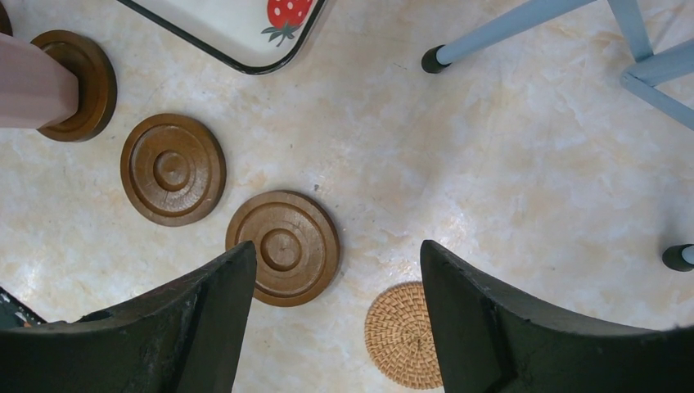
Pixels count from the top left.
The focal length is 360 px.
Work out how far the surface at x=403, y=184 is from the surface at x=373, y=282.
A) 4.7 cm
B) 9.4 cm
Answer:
B
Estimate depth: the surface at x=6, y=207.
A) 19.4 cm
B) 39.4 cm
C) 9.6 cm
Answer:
B
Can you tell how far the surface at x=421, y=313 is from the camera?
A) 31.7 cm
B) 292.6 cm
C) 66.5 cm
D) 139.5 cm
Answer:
A
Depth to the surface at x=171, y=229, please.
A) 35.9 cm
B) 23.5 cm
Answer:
A
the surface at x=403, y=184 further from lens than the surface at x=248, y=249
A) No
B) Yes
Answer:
B
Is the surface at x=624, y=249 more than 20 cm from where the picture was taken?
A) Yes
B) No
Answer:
A
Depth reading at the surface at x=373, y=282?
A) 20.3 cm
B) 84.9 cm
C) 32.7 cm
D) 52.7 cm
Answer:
C
